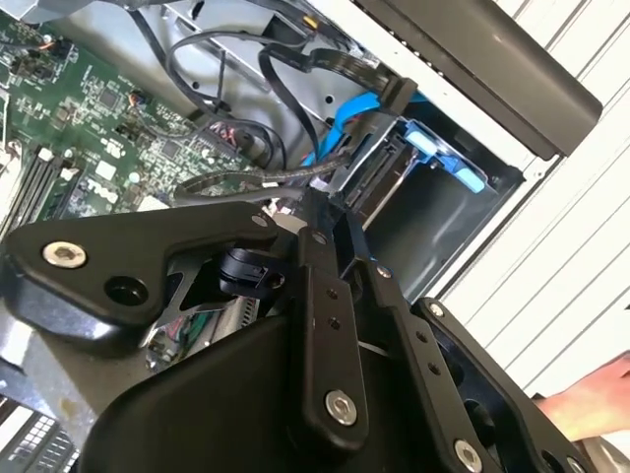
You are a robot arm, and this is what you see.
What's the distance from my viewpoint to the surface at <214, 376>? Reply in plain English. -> I'd say 0.068 m.
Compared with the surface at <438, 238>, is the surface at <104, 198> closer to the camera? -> No
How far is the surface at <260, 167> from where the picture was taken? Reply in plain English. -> Close to 0.331 m.
